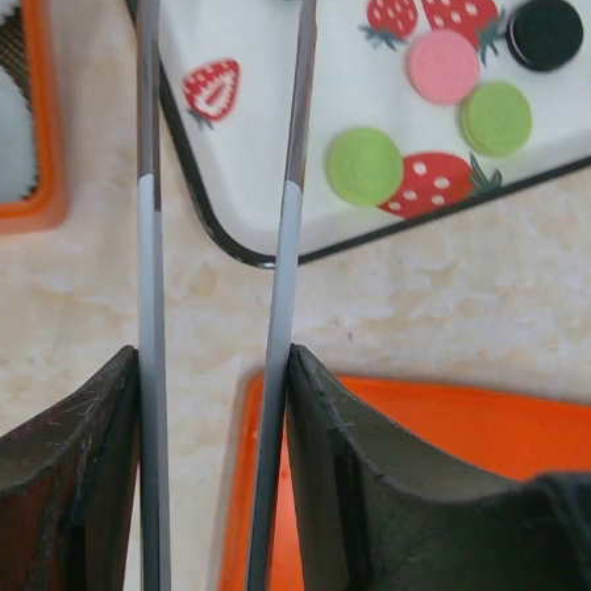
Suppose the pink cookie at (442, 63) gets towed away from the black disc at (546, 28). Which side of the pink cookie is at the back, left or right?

Right

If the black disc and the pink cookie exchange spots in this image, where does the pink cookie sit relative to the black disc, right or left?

Right

